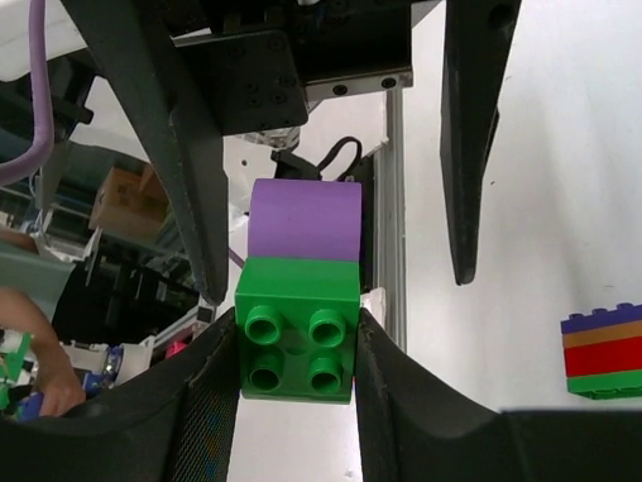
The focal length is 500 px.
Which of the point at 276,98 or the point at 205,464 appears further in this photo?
the point at 276,98

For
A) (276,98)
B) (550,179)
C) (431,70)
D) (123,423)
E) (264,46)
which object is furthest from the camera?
(431,70)

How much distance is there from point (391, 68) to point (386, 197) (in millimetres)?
416

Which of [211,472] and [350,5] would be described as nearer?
[211,472]

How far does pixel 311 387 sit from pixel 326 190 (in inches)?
2.17

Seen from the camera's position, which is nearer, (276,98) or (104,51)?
(104,51)

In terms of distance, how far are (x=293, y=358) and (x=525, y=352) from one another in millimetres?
309

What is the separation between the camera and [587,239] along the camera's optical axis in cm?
37.2

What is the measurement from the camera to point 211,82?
0.190 meters

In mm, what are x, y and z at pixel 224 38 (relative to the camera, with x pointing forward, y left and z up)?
(174, 34, 70)

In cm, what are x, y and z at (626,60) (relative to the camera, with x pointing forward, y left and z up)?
(39.7, -24.4, 14.4)

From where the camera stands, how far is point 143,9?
0.480 ft

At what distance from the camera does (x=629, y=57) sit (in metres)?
0.396

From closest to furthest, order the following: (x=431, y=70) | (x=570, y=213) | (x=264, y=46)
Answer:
(x=264, y=46) → (x=570, y=213) → (x=431, y=70)

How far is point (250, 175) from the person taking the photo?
0.528 meters

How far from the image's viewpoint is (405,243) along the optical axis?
55.4cm

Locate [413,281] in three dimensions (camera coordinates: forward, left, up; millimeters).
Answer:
(520, -98, -43)

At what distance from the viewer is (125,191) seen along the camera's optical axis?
437.0 centimetres

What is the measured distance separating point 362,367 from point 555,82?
43.0 cm

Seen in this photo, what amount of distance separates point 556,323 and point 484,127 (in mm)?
272

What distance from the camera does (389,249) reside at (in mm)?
572

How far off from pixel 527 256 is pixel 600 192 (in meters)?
0.073

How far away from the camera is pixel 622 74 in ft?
1.298
